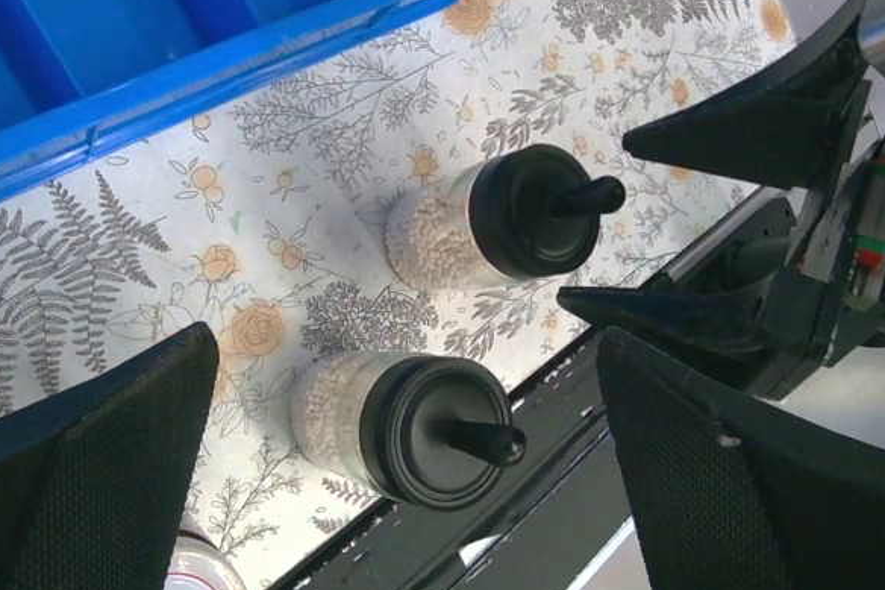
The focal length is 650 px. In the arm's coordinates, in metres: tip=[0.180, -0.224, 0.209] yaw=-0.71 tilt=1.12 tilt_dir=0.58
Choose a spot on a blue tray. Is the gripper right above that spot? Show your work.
Blue tray: at (15, 20)
Spot straight below the gripper: (208, 351)
Gap right in the image: about -0.095 m
Gap up in the image: about 0.131 m
Image right, in the arm's axes = (cos(yaw), sin(yaw)) = (cos(-0.71), sin(-0.71)) = (0.758, -0.652)
Image up, in the arm's axes = (-sin(yaw), cos(yaw)) = (0.652, 0.758)
Move = gap right * image right + gap up * image up = -0.095 * (0.758, -0.652) + 0.131 * (0.652, 0.758) = (0.013, 0.161) m
Target = tip + move = (0.180, -0.224) + (0.013, 0.161) = (0.193, -0.063) m
Distance to move = sqrt(0.013^2 + 0.161^2) = 0.162 m
Lined up (within 0.02 m)? 0.162 >= 0.02, so no
